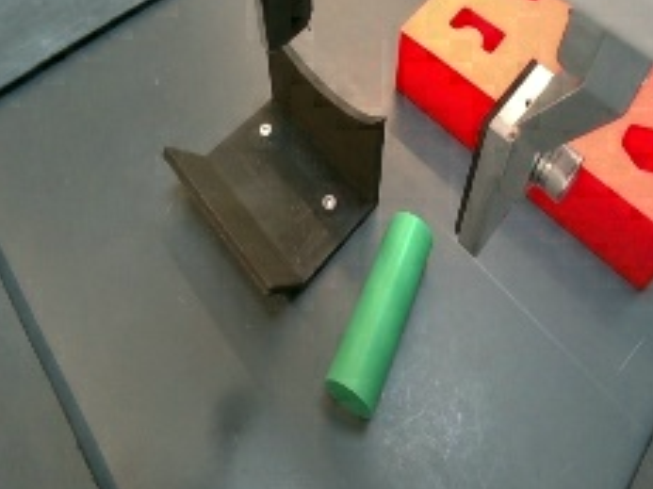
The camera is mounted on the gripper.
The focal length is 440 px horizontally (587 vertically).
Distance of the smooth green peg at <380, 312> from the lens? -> 27 cm, roughly.
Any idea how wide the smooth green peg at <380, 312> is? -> Roughly 3 cm.
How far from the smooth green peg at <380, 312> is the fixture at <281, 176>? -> Just about 12 cm.
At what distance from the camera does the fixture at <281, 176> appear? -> Its depth is about 34 cm.
